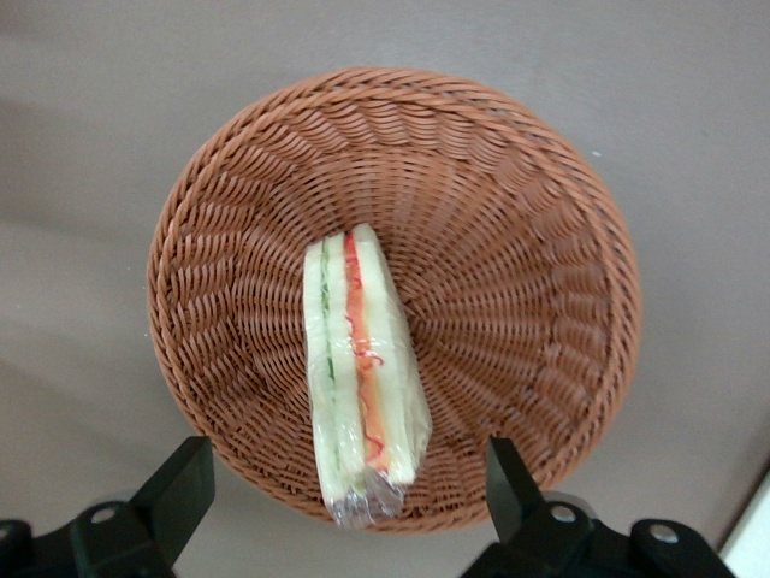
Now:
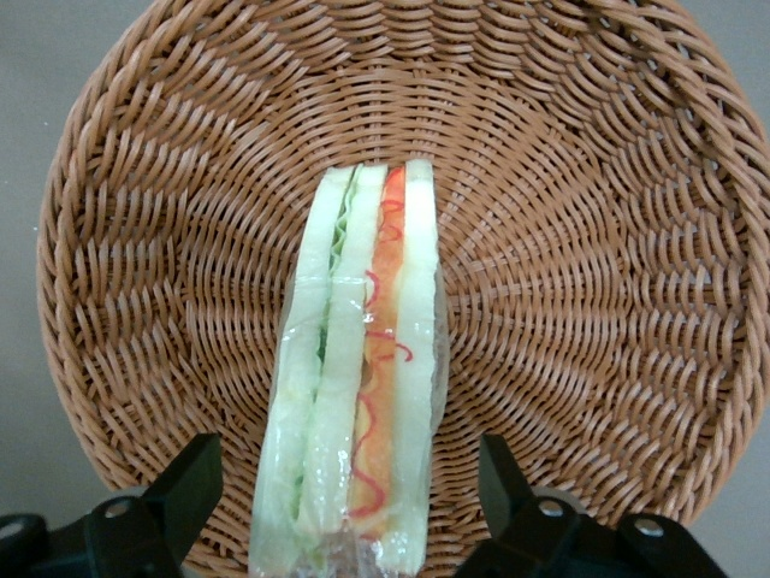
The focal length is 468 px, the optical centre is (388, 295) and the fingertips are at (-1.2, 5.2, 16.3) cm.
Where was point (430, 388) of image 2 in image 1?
[397, 378]
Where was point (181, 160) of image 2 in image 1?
[217, 269]
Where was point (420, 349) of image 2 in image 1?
[388, 356]
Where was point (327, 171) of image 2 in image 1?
[307, 249]
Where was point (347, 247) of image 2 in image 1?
[330, 302]
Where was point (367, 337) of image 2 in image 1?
[355, 358]
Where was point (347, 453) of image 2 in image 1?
[357, 428]
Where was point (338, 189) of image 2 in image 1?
[317, 262]
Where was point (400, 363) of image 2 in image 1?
[376, 368]
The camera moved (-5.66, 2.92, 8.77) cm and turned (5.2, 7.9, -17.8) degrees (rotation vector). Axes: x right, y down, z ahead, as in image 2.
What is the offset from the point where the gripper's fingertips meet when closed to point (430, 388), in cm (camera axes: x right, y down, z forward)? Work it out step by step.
Match in image 1: (397, 378)
Lens distortion: small
With the camera's turn undone = (397, 378) rotated by (-5.2, -7.9, 17.8) degrees = (299, 412)
Parallax in x = 299 - 430 = -131 px
Pixels from centre = 299 - 388 = -89 px
Depth = (focal length * move right - pixels from centre * move ahead) / parallax = (468 * (-5.66) - (-89) * 8.77) / (-131) = (-2648.88 - (-780.53)) / (-131) = -1868.35 / (-131) = 14.3 cm
Right of the camera = (x - centre x) * depth / focal length = (430 - 388) * 14.3 / 468 = 1.3 cm
Down from the camera = (y - centre y) * depth / focal length = (388 - 295) * 14.3 / 468 = 2.8 cm
From the fingertips = (right, down, depth) - fingertips = (1.3, 2.8, 14.3) - (-1.2, 5.2, 16.3) = (2.5, -2.4, -2.0) cm
Is that point where the fingertips would close? no
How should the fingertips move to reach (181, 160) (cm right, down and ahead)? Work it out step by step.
Match in image 1: (217, 269)
Lens distortion: small
With the camera's turn undone = (217, 269) rotated by (-5.2, -7.9, 17.8) degrees = (153, 246)
Parallax in y = 246 - 160 = 86 px
Pixels from centre = 246 - 295 = -49 px
Depth = (focal length * move down - pixels from centre * move ahead) / parallax = (468 * 2.92 - (-49) * 8.77) / 86 = (1366.56 - (-429.73)) / 86 = 1796.29 / 86 = 20.9 cm
Right of the camera = (x - centre x) * depth / focal length = (181 - 388) * 20.9 / 468 = -9.2 cm
Down from the camera = (y - centre y) * depth / focal length = (160 - 295) * 20.9 / 468 = -6.0 cm
From the fingertips = (right, down, depth) - fingertips = (-9.2, -6.0, 20.9) - (-1.2, 5.2, 16.3) = (-8.0, -11.2, 4.6) cm
Is that point where the fingertips would close? no
